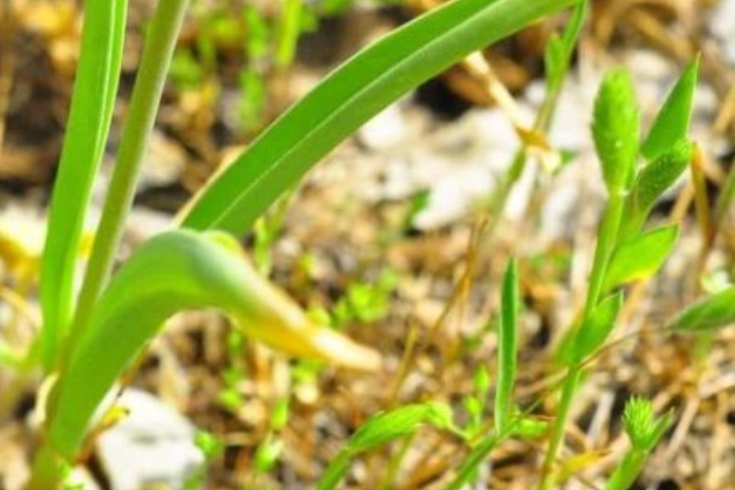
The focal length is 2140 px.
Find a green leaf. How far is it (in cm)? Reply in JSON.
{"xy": [168, 294], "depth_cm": 31.5}
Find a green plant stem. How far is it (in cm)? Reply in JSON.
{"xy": [571, 379], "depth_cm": 33.6}
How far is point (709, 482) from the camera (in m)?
0.404
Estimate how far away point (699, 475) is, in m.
0.405
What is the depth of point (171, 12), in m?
0.321
